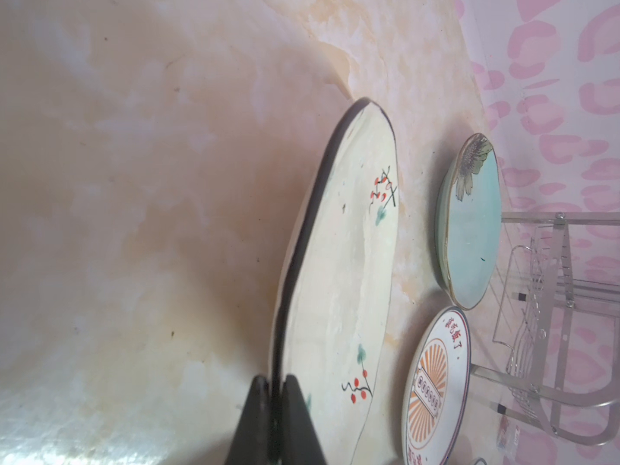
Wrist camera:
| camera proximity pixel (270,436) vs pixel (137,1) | Pixel (270,436) |
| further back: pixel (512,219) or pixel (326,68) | Pixel (512,219) |
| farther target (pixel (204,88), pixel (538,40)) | Pixel (538,40) |
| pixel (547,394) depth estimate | 36.7 centimeters |
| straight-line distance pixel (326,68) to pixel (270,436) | 19.9 centimeters |
